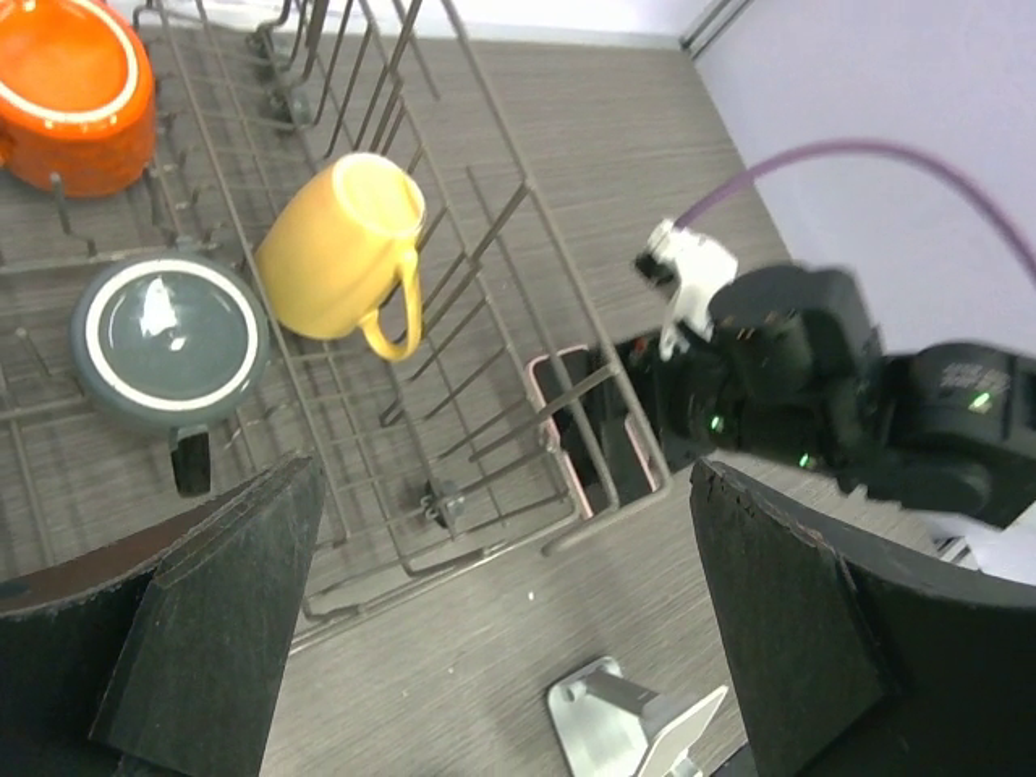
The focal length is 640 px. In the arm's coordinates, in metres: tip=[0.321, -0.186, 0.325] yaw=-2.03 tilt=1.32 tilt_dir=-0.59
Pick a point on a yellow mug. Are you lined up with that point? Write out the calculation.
Yellow mug: at (335, 251)
Spot straight below the gripper: (291, 594)
Offset right in the picture: about -0.020 m, after correcting for the viewing angle (in raw pixels, the point is right of the landing spot)
Offset up in the picture: about 0.166 m
Picture right, in the arm's axes = (cos(yaw), sin(yaw)) = (cos(-2.03), sin(-2.03)) = (-0.443, -0.896)
Picture up, in the arm's axes = (-sin(yaw), cos(yaw)) = (0.896, -0.443)
Move = offset right * picture right + offset up * picture up = -0.020 * (-0.443, -0.896) + 0.166 * (0.896, -0.443) = (0.158, -0.056) m
Target = tip + move = (0.321, -0.186) + (0.158, -0.056) = (0.479, -0.242) m
Distance to move = sqrt(0.158^2 + (-0.056)^2) = 0.168 m
Lined up (within 0.02 m)? 0.168 >= 0.02, so no
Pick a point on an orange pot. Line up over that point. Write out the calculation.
Orange pot: at (76, 80)
Spot straight below the gripper: (291, 594)
Offset right in the picture: about -0.158 m
Offset up in the picture: about 0.234 m
Picture right, in the arm's axes = (cos(yaw), sin(yaw)) = (cos(-2.03), sin(-2.03)) = (-0.443, -0.896)
Picture up, in the arm's axes = (-sin(yaw), cos(yaw)) = (0.896, -0.443)
Move = offset right * picture right + offset up * picture up = -0.158 * (-0.443, -0.896) + 0.234 * (0.896, -0.443) = (0.280, 0.038) m
Target = tip + move = (0.321, -0.186) + (0.280, 0.038) = (0.601, -0.148) m
Distance to move = sqrt(0.280^2 + 0.038^2) = 0.283 m
Lined up before moving (within 0.02 m)? 0.283 >= 0.02, so no
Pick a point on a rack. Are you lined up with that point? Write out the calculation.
Rack: at (447, 478)
Spot straight below the gripper: (291, 594)
Offset right in the picture: about 0.101 m
Offset up in the picture: about 0.088 m
Picture right, in the arm's axes = (cos(yaw), sin(yaw)) = (cos(-2.03), sin(-2.03)) = (-0.443, -0.896)
Picture up, in the arm's axes = (-sin(yaw), cos(yaw)) = (0.896, -0.443)
Move = offset right * picture right + offset up * picture up = 0.101 * (-0.443, -0.896) + 0.088 * (0.896, -0.443) = (0.034, -0.129) m
Target = tip + move = (0.321, -0.186) + (0.034, -0.129) = (0.355, -0.315) m
Distance to move = sqrt(0.034^2 + (-0.129)^2) = 0.133 m
Lined up (within 0.02 m)? 0.133 >= 0.02, so no
